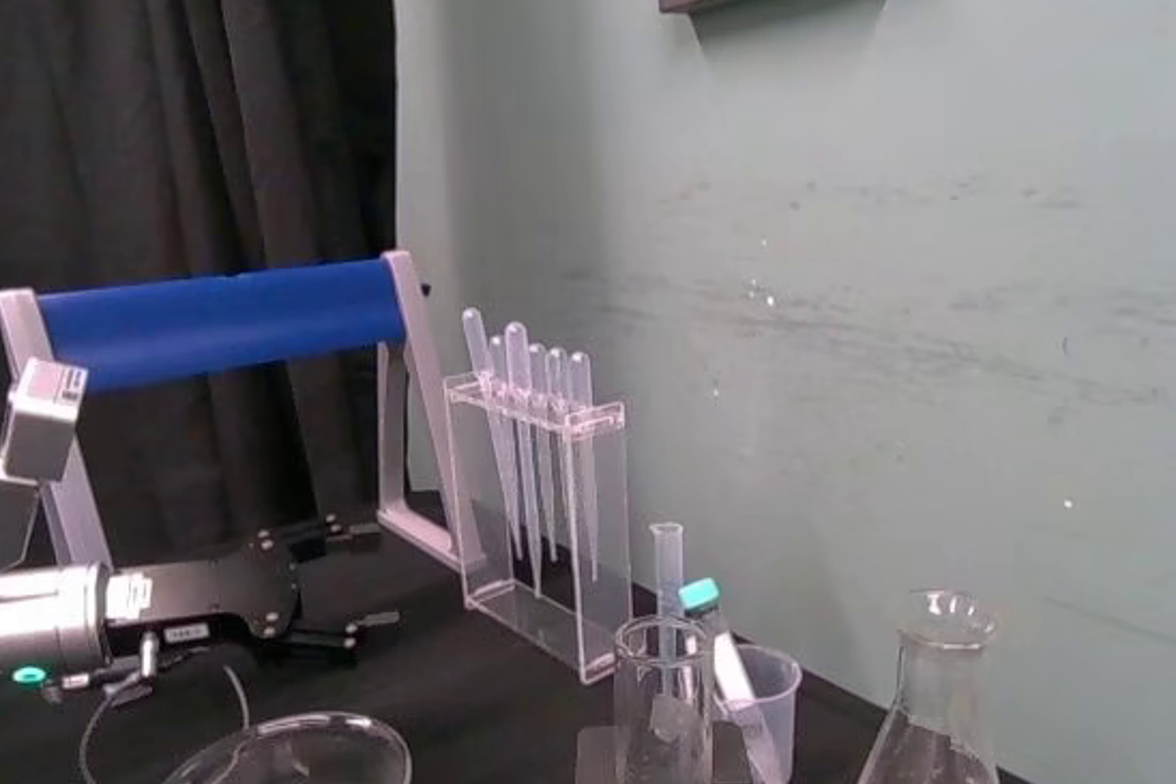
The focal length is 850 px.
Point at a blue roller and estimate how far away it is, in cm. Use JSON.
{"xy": [140, 334], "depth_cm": 59.5}
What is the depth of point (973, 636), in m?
0.33
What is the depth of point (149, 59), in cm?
102.5
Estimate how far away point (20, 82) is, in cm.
105.9
